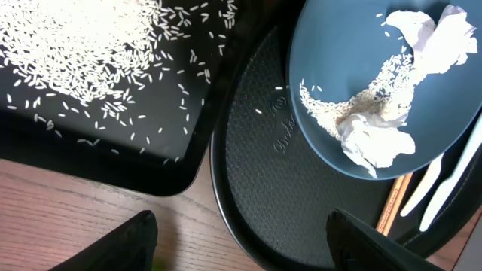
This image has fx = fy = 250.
[INFO] axial distance tip to the shallow black tray seen at (99, 143): 113 millimeters
[INFO] the shallow black tray seen at (99, 143) offset left or right: Left 122 millimeters
